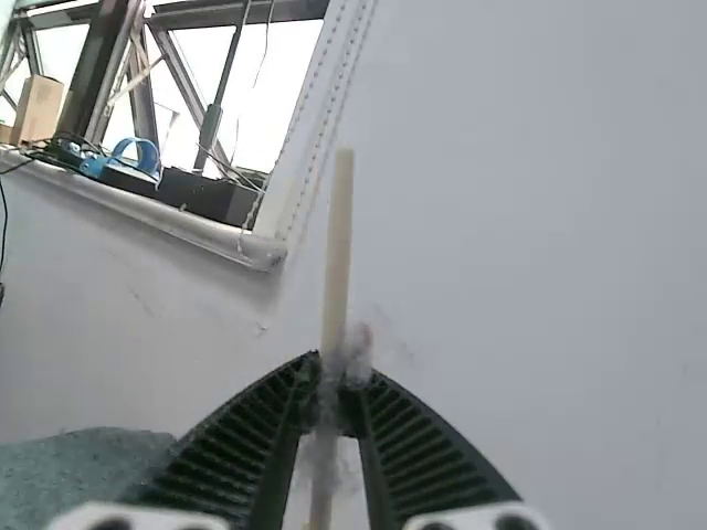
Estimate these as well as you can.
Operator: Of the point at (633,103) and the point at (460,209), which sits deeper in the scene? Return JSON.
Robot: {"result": "point at (460,209)"}
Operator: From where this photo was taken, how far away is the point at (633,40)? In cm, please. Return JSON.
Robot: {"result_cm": 31.1}
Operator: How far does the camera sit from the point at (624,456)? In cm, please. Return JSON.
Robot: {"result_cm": 28.4}
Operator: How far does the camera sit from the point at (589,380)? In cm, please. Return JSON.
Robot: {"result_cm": 30.1}
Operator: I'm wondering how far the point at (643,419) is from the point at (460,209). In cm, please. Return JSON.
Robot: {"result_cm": 17.0}
